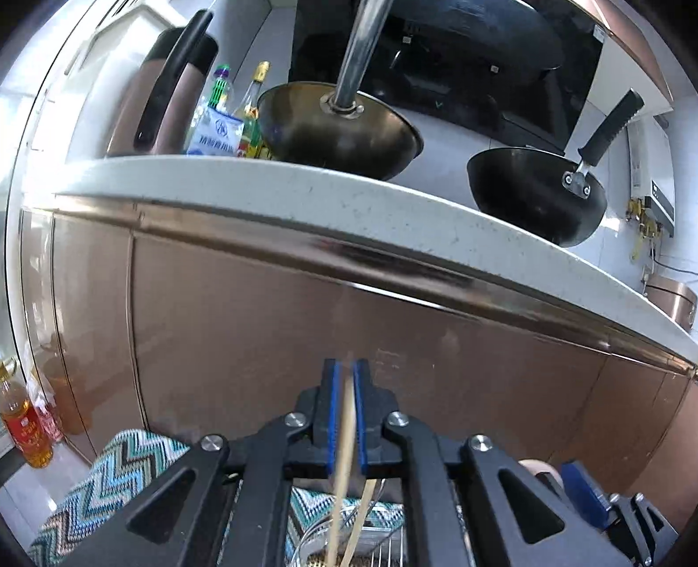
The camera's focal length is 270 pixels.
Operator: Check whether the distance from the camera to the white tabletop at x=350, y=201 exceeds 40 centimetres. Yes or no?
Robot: No.
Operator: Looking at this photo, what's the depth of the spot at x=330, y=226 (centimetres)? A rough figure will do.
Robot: Roughly 20 centimetres.
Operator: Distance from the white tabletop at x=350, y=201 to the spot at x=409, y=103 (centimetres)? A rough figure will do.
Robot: Roughly 68 centimetres.
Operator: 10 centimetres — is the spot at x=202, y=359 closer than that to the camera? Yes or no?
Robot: No.
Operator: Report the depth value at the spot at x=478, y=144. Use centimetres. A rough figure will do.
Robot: Roughly 69 centimetres.
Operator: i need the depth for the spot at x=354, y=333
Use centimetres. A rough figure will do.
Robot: Roughly 22 centimetres.
